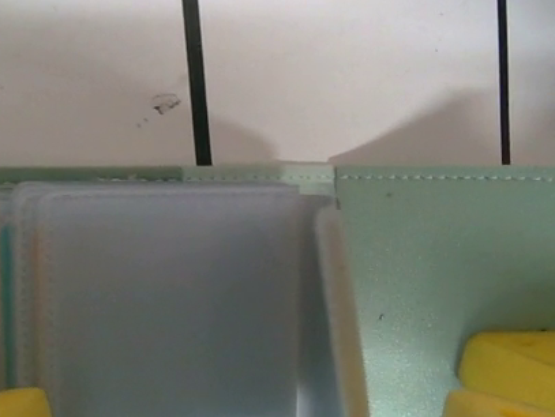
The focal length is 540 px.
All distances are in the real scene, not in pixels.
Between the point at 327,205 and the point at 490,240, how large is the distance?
40 millimetres

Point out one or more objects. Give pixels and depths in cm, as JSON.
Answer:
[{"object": "grey-green card holder", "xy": [445, 297], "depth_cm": 13.8}]

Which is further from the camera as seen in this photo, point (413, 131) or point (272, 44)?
point (413, 131)

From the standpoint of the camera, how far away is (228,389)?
0.118 m

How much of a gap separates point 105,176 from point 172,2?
0.136ft

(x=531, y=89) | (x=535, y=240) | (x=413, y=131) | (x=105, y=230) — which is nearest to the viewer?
(x=105, y=230)

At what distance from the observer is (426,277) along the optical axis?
5.45 inches

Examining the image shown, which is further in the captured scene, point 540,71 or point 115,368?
point 540,71

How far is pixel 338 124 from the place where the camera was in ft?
0.466

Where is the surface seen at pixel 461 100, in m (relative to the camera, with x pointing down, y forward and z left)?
(-0.032, 0.162, -0.053)

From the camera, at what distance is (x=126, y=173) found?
0.381 feet

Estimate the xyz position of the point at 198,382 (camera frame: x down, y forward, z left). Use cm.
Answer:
(3.8, 11.5, 1.7)

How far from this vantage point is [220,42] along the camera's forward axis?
125 millimetres

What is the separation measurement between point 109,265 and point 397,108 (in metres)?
0.089

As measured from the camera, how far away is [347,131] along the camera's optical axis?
143mm

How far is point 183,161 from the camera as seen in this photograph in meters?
0.123

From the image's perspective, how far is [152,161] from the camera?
119mm

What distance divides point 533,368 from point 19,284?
108 millimetres
